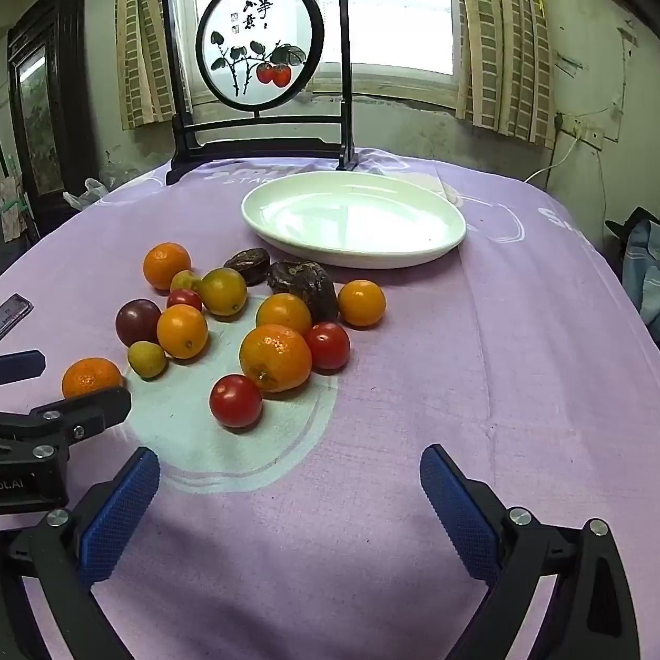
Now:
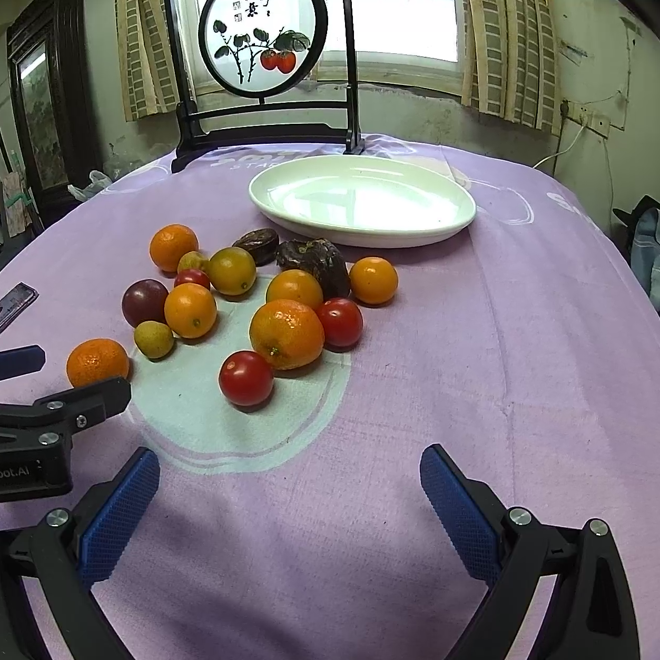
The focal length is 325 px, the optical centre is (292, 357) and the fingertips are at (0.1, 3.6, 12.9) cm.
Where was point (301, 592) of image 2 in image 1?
[287, 606]
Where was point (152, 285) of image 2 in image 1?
[145, 305]
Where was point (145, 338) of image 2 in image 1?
[138, 358]
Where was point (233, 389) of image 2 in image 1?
[223, 412]
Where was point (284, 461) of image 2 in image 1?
[271, 481]
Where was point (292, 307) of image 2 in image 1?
[280, 332]
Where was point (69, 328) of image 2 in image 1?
[63, 342]
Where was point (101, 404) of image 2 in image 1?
[100, 414]
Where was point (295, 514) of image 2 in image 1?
[281, 532]
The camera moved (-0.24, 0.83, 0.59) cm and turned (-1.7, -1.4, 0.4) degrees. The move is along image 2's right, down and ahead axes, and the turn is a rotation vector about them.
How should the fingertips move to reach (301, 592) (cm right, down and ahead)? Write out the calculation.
Match in image 1: (287, 606)
Lens distortion: too large to triangulate
Depth ≈ 11.5 cm
Right of the camera ≈ 0.4 cm
Down from the camera ≈ 10.3 cm
From the fingertips = (right, down, depth) - fingertips = (0.4, 10.3, 11.5) - (0.1, 3.6, 12.9) = (0.3, 6.7, -1.4) cm
Between the fingers? no
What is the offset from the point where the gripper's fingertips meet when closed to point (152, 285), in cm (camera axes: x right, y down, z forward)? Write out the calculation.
Match in image 1: (145, 305)
Lens distortion: too large to triangulate
Depth ≈ 21.8 cm
Right of the camera ≈ -10.2 cm
Down from the camera ≈ -5.3 cm
From the fingertips = (right, down, depth) - fingertips = (-10.2, -5.3, 21.8) - (0.1, 3.6, 12.9) = (-10.3, -8.9, 8.9) cm
Between the fingers? no
